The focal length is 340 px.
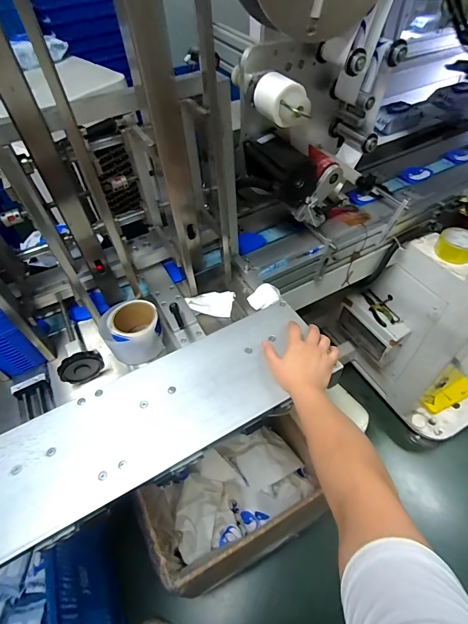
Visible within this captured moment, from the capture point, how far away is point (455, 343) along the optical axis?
3.271 feet

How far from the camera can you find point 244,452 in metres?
1.20

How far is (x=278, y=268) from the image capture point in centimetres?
80.7

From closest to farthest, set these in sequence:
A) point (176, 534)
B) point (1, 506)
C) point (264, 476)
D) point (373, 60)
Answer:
point (1, 506), point (373, 60), point (176, 534), point (264, 476)

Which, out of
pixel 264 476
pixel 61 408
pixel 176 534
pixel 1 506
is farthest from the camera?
pixel 264 476

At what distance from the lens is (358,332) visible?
51.36 inches

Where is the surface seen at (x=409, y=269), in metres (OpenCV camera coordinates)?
(0.524, -0.128, 1.020)

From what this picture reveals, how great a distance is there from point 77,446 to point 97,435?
32mm

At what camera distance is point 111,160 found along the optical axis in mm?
677

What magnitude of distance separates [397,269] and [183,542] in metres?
1.07

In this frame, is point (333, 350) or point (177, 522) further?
point (177, 522)

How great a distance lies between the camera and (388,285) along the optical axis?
3.696ft

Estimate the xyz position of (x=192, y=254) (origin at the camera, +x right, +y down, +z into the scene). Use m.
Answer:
(-0.093, -0.130, 0.772)

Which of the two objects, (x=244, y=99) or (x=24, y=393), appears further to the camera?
(x=244, y=99)

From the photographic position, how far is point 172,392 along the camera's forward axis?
572 millimetres

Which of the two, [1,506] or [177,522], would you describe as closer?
[1,506]

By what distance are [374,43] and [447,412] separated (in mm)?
1263

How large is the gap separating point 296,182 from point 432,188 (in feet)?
1.70

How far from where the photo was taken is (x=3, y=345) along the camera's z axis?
0.60m

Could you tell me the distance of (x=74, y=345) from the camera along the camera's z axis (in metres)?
0.63

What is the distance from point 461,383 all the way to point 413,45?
5.104 ft

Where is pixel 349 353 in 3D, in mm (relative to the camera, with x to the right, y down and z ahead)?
(479, 172, 1423)

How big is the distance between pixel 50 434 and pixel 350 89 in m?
0.85
